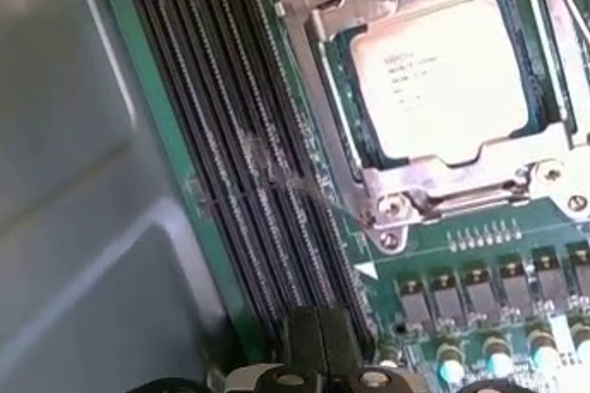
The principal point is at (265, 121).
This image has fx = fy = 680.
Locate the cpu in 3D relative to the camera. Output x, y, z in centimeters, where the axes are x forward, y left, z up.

[18.8, -4.8, 1.1]

